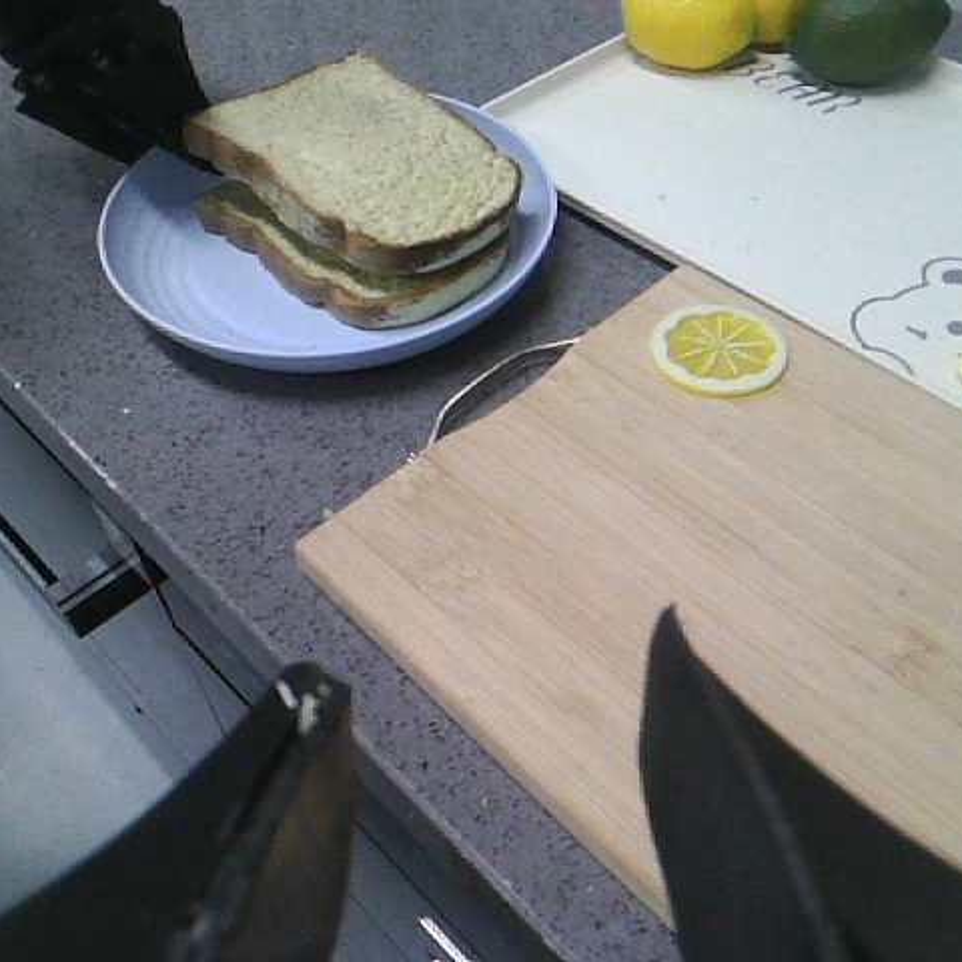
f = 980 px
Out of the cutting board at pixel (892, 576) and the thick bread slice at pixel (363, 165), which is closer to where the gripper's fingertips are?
The cutting board.
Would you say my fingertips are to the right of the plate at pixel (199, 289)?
Yep.
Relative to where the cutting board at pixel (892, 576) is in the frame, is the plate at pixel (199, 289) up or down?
Up.
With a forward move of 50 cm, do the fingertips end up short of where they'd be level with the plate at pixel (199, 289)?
Nope.
